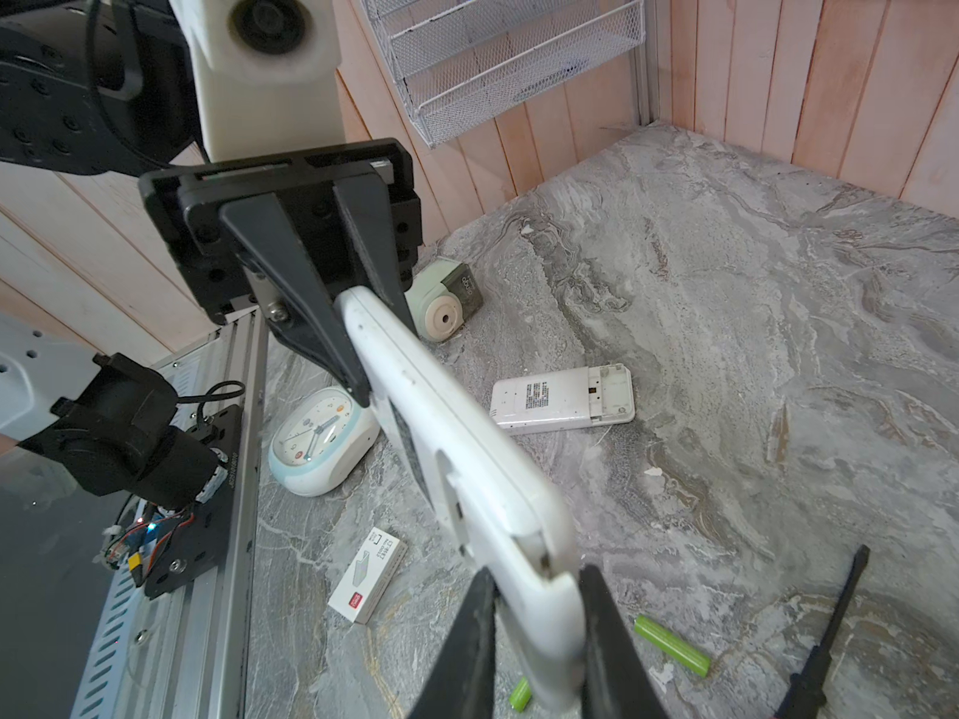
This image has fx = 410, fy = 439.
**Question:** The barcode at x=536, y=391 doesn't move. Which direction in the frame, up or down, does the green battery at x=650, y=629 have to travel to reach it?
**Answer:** up

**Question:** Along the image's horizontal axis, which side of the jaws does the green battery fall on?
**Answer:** right

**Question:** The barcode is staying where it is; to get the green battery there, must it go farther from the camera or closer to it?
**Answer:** farther

